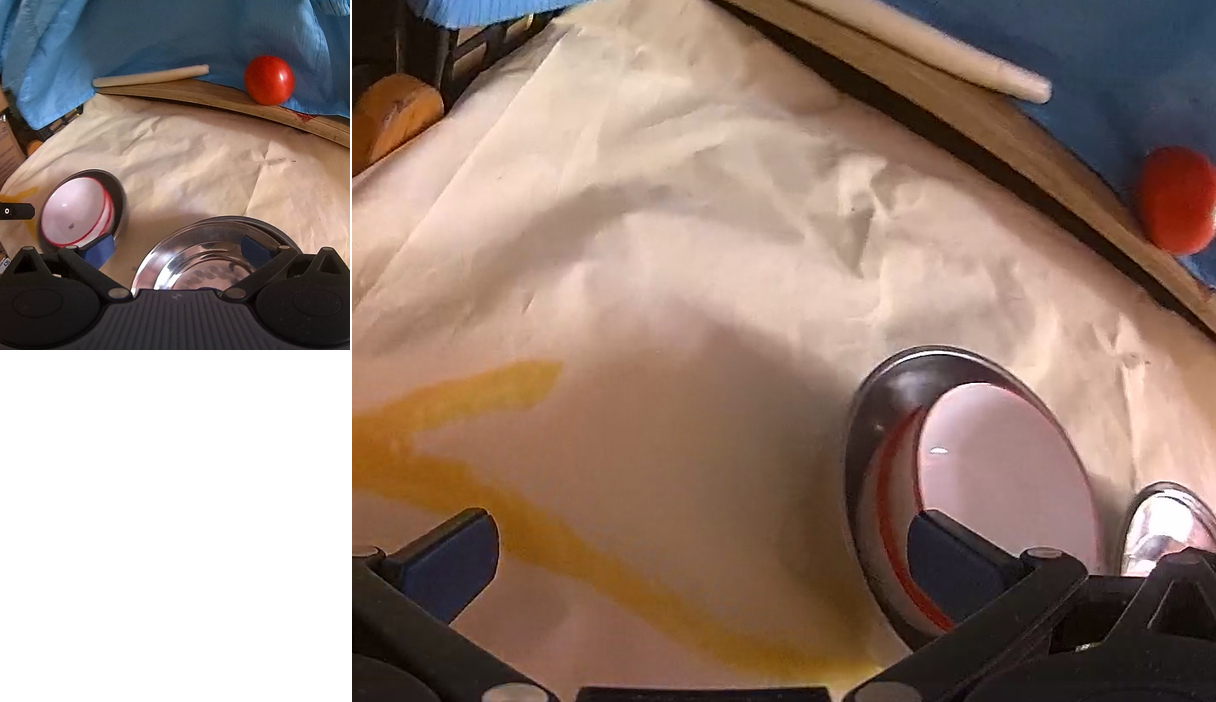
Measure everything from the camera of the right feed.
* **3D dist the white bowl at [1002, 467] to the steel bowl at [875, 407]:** 44 mm
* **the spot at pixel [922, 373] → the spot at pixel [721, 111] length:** 194 mm
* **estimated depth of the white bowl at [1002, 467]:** 186 mm
